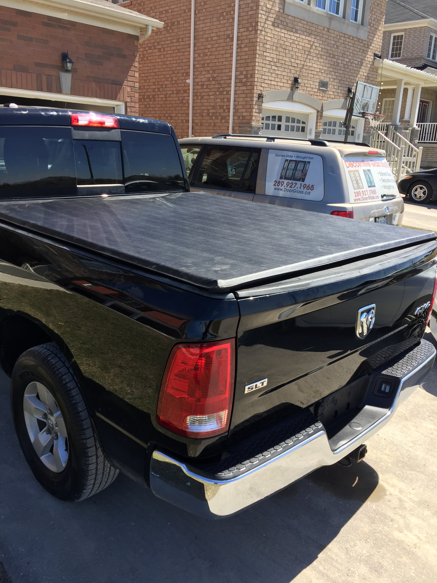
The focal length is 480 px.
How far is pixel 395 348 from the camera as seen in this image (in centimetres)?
289

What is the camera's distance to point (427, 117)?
29.4 m

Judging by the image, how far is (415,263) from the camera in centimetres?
267

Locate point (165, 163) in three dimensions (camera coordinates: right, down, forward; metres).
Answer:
(-0.47, -1.11, 4.21)

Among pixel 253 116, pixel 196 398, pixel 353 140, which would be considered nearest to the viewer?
pixel 196 398

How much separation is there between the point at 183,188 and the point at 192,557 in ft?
9.88

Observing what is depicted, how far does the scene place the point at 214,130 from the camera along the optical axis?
13.9 meters

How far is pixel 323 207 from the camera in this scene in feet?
18.5

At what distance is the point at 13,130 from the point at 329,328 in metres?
2.55

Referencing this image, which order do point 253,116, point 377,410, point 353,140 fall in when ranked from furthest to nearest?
point 353,140 → point 253,116 → point 377,410

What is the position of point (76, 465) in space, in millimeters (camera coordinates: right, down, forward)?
(-713, 873, 2421)

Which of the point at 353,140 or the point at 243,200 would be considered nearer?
the point at 243,200

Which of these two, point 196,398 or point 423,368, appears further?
point 423,368

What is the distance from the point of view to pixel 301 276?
83.2 inches

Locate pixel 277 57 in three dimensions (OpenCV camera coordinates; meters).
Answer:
(1.61, -6.37, 13.18)

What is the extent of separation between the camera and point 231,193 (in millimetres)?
6450

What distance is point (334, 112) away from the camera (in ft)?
51.1

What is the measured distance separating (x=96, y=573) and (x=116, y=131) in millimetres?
3049

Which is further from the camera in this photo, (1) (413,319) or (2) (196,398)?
(1) (413,319)

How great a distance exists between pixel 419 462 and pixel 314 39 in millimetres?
13979

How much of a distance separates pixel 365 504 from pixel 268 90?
12.3 m

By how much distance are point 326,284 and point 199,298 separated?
1.95 feet

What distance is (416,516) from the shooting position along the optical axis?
109 inches
